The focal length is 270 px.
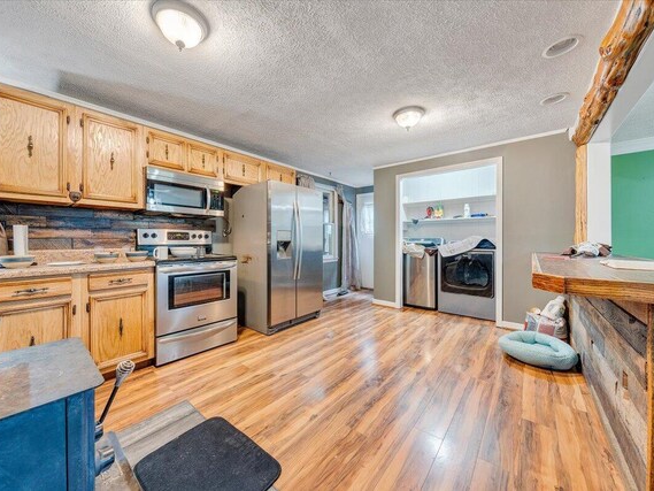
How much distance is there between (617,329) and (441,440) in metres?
1.05

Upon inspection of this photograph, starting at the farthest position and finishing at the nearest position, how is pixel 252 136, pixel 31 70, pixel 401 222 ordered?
1. pixel 401 222
2. pixel 252 136
3. pixel 31 70

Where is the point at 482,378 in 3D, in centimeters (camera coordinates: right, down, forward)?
(124, 107, 227)

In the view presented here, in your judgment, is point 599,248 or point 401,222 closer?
point 599,248

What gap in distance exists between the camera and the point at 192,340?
8.45ft

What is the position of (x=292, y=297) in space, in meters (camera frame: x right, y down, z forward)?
(-0.45, 0.65, 3.45)

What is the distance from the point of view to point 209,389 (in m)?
2.03

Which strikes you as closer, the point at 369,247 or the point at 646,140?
the point at 646,140

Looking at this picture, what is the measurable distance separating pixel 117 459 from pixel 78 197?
2069 mm

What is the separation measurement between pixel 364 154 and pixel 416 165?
0.87 m

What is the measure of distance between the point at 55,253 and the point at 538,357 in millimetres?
4211

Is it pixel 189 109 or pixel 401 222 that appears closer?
pixel 189 109

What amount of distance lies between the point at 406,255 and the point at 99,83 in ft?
13.7

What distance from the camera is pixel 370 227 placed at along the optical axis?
6204 millimetres

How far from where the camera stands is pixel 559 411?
6.14ft

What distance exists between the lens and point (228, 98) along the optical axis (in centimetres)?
236

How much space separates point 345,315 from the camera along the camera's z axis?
4.06 m

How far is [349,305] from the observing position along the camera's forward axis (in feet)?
15.4

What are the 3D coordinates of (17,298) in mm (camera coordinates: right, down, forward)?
(-2025, 345, 1695)

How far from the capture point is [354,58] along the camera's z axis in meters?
1.88

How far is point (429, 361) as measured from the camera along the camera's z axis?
257cm

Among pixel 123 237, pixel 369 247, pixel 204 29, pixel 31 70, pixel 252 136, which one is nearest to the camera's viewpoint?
pixel 204 29

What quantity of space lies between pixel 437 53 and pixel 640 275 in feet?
5.50
